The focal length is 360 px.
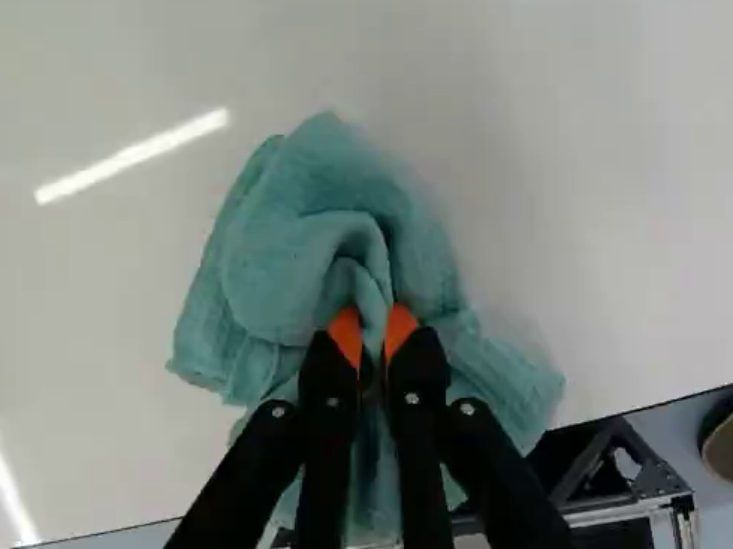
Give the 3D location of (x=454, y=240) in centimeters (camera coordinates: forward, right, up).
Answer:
(19.7, 4.8, 2.0)

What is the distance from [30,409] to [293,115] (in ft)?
0.972

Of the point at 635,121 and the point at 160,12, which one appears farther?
the point at 160,12

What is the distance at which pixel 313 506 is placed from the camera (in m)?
0.097

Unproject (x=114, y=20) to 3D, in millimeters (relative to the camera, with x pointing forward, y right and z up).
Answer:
(206, -153, 155)

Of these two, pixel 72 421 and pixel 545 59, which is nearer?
pixel 545 59

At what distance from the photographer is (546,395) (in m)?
0.174

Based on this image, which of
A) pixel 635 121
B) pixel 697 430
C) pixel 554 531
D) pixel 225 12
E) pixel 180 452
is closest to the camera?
pixel 554 531

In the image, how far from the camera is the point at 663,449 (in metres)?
0.982

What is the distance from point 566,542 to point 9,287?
35.1 cm

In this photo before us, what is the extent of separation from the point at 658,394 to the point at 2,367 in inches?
17.29

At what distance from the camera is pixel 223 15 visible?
0.195 m

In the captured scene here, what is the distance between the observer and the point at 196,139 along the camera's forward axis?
212mm

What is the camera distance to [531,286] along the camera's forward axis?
0.194m

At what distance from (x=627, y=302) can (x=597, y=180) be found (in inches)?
2.63

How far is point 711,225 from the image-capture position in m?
0.173

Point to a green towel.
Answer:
(298, 265)

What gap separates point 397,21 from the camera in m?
0.181
